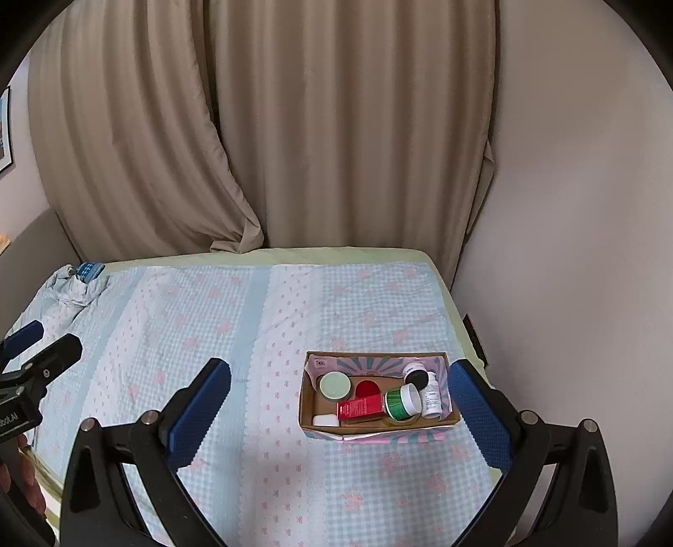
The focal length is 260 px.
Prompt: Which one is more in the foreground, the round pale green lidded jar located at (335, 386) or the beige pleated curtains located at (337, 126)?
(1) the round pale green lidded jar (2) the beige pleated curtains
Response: (1)

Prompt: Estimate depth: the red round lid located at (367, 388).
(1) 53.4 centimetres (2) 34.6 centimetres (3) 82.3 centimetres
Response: (1)

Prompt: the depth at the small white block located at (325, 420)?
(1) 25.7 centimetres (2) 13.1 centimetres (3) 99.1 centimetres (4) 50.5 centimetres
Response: (4)

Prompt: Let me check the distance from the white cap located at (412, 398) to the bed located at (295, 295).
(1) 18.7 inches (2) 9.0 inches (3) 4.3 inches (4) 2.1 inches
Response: (1)

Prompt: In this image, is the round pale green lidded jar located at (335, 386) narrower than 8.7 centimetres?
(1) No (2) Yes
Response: (2)

